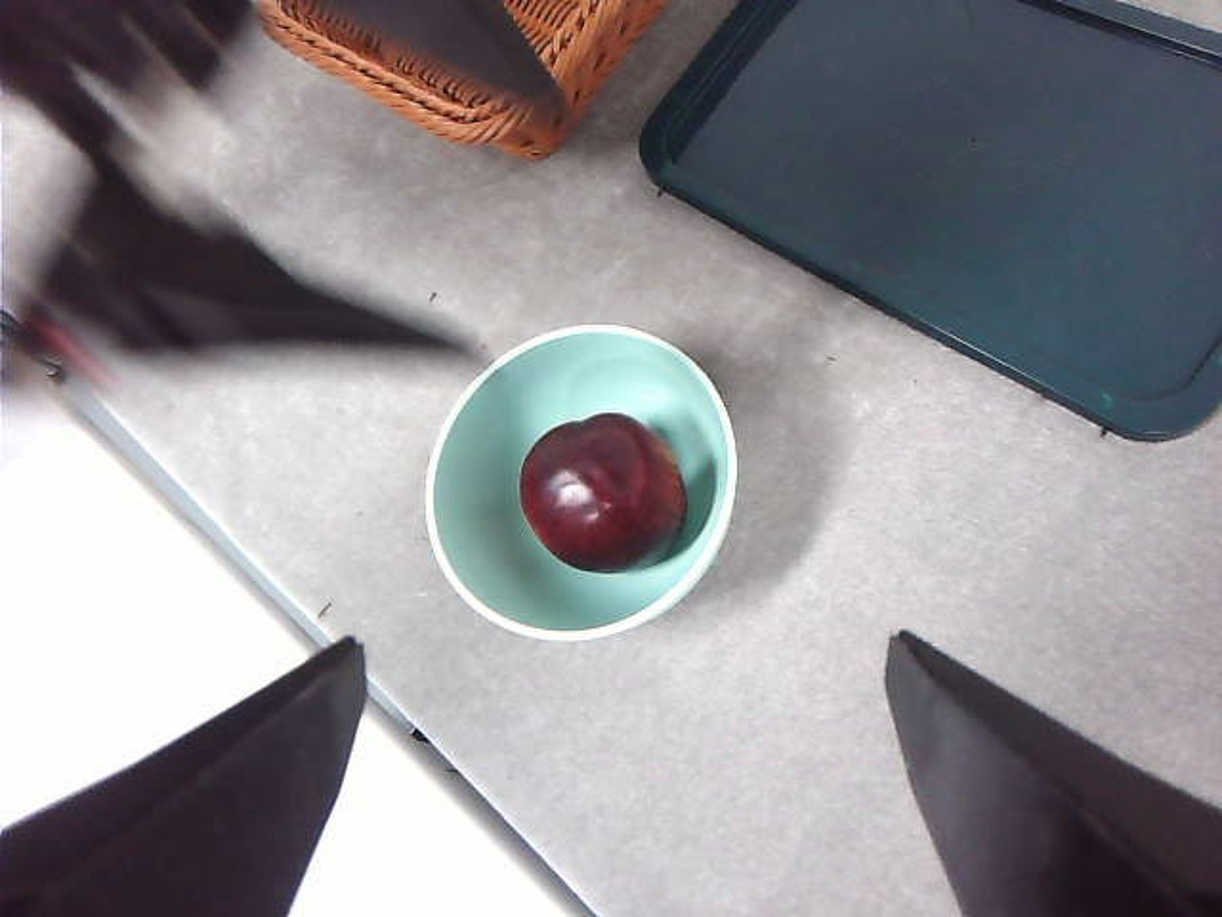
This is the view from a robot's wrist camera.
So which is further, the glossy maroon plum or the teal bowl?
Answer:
the teal bowl
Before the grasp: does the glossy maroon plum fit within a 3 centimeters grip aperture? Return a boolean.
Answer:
false
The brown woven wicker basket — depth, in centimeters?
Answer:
approximately 36.0 centimeters
